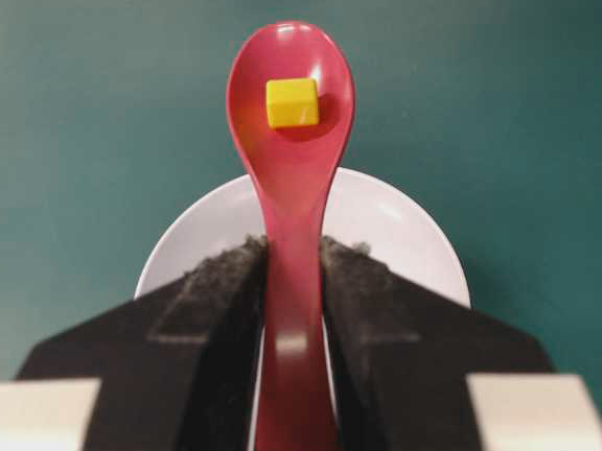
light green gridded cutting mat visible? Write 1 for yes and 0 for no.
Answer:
0
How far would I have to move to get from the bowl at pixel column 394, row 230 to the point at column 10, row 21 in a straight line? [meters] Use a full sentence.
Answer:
From the bowl at pixel column 394, row 230 to the point at column 10, row 21 it is 0.353 meters.
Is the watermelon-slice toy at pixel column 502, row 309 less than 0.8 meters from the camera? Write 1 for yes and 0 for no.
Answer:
I can't tell, because I don't see any watermelon-slice toy.
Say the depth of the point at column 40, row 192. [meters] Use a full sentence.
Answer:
The camera is separated from the point at column 40, row 192 by 0.430 meters.
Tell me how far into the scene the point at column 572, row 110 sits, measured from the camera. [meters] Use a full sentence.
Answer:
The z-distance from the camera to the point at column 572, row 110 is 0.430 meters.
